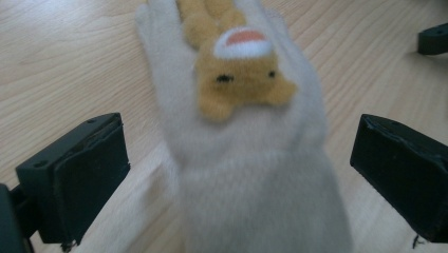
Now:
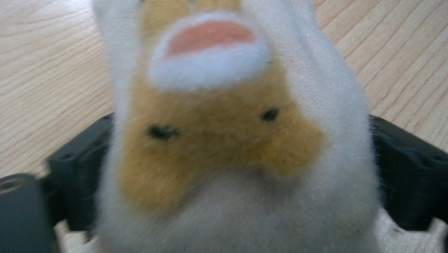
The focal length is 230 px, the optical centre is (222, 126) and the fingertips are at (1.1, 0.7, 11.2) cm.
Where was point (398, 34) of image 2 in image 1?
[343, 45]
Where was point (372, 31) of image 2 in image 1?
[326, 43]
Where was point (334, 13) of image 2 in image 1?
[301, 30]
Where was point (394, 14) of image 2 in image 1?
[340, 32]
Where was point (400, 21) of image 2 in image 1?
[344, 37]
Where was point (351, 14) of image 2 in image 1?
[312, 31]
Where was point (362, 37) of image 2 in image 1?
[320, 47]
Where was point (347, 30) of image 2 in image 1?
[309, 42]
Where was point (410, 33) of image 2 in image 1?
[350, 45]
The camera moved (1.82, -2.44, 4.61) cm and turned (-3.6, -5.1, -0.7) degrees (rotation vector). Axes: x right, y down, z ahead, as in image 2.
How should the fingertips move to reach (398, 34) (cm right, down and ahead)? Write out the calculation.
Same point in image 1: (343, 45)
Lens distortion: small
With the camera's turn undone = (343, 45) rotated by (3.6, 5.1, 0.7) degrees = (375, 25)
Parallax in x = 375 − 398 = -23 px
Pixels from centre = 375 − 222 = 153 px
Depth = (focal length × move right − pixels from centre × move ahead) ÷ parallax = (230 × 1.82 − 153 × 4.61) ÷ (-23) = (418.6 − 705.33) ÷ (-23) = -286.73 ÷ (-23) = 12.5 cm
Right of the camera = (x − centre x) × depth ÷ focal length = (398 − 222) × 12.5 ÷ 230 = 9.6 cm
Down from the camera = (y − centre y) × depth ÷ focal length = (34 − 126) × 12.5 ÷ 230 = -5.0 cm
From the fingertips = (right, down, depth) − fingertips = (9.6, -5.0, 12.5) − (1.1, 0.7, 11.2) = (8.5, -5.7, 1.3) cm
Between the fingers? no
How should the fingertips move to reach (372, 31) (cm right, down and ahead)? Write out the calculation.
Same point in image 1: (326, 43)
Lens distortion: small
With the camera's turn undone = (326, 43) rotated by (3.6, 5.1, 0.7) degrees = (356, 23)
Parallax in x = 356 − 372 = -16 px
Pixels from centre = 356 − 222 = 134 px
Depth = (focal length × move right − pixels from centre × move ahead) ÷ parallax = (230 × 1.82 − 134 × 4.61) ÷ (-16) = (418.6 − 617.74) ÷ (-16) = -199.14 ÷ (-16) = 12.4 cm
Right of the camera = (x − centre x) × depth ÷ focal length = (372 − 222) × 12.4 ÷ 230 = 8.1 cm
Down from the camera = (y − centre y) × depth ÷ focal length = (31 − 126) × 12.4 ÷ 230 = -5.1 cm
From the fingertips = (right, down, depth) − fingertips = (8.1, -5.1, 12.4) − (1.1, 0.7, 11.2) = (7.0, -5.8, 1.2) cm
Between the fingers? no
